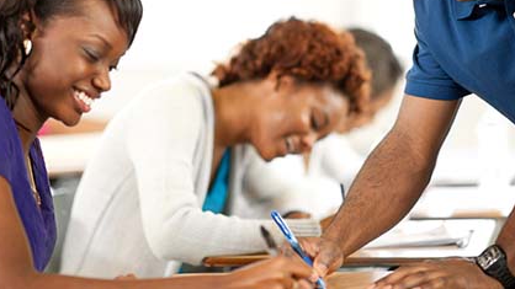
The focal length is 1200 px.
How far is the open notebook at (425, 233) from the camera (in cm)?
287.1
